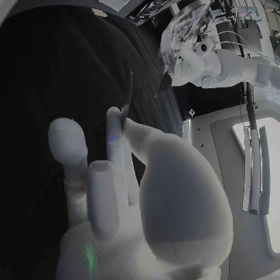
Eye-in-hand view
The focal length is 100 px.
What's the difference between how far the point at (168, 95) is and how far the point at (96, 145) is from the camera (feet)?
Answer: The point at (168, 95) is 4.5 feet farther back.
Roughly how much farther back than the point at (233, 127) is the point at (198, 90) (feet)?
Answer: About 2.6 feet.
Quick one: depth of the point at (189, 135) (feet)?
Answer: I'd estimate 7.3 feet.
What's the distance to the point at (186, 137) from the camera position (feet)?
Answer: Depth: 7.3 feet.
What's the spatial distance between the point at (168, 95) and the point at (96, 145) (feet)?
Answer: Approximately 5.7 feet.
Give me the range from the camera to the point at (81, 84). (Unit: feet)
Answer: Somewhere near 1.7 feet.
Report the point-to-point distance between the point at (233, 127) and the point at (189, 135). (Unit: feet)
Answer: Best guess: 3.3 feet.
